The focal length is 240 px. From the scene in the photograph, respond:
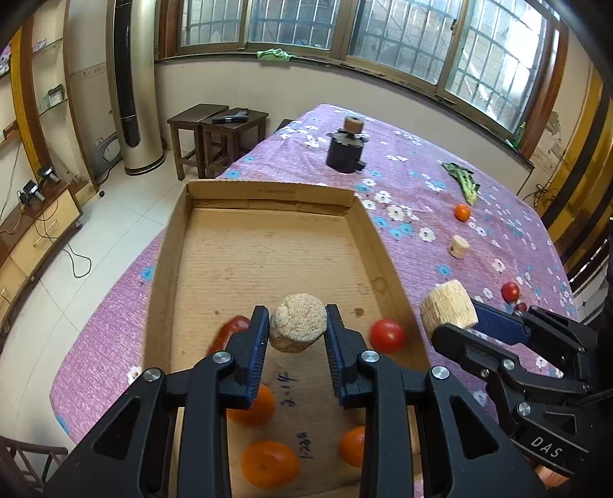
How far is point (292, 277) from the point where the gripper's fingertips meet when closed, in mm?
93

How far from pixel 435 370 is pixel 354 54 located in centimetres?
158.6

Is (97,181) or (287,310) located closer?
(287,310)

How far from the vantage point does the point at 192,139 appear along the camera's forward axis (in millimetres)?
1425

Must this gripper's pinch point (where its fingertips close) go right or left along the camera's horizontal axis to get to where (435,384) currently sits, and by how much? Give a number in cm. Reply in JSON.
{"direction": "right", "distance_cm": 4.6}

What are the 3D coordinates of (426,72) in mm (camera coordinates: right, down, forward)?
(807, -1093, 958)

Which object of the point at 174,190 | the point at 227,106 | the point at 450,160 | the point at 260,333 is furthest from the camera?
the point at 174,190

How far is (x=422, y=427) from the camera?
54 millimetres

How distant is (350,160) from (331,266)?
212 mm

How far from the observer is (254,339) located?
91 mm

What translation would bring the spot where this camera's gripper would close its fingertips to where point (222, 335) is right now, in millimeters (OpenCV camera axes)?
(-49, 23, 17)

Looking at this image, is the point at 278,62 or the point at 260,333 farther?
the point at 278,62

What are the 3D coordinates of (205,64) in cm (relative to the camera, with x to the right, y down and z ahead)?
(-60.9, -127.4, 114.5)

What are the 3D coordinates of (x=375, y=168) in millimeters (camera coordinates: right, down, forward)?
(152, -156, 410)

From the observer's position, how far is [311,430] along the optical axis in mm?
136

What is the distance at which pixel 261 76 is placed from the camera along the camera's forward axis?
115.1cm

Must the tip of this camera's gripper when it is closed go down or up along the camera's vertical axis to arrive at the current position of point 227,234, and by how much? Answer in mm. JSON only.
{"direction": "up", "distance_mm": 52}

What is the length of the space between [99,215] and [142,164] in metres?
0.54

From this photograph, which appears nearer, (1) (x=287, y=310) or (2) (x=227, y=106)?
(1) (x=287, y=310)

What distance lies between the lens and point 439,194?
1.280ft

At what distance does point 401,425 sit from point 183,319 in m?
0.17

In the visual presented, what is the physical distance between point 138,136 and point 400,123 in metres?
1.77

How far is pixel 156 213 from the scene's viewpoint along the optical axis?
1291mm

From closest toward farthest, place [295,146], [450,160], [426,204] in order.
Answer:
[426,204] → [295,146] → [450,160]

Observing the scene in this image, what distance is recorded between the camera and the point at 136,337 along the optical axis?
15.9 centimetres

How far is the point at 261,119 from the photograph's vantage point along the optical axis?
1.27 m

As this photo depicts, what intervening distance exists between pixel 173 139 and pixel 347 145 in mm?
1364
